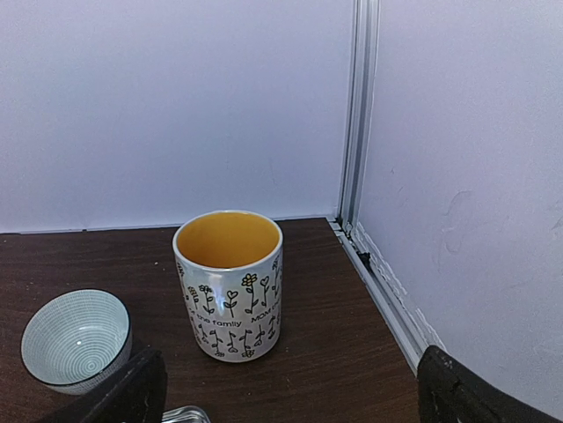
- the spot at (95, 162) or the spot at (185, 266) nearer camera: the spot at (185, 266)
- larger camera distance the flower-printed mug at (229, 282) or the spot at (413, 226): the spot at (413, 226)
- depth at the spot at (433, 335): 12.2 inches
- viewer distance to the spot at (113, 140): 16.3 inches
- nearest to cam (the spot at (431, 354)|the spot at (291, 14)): the spot at (431, 354)
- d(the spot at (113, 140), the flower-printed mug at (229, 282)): 14.0 inches
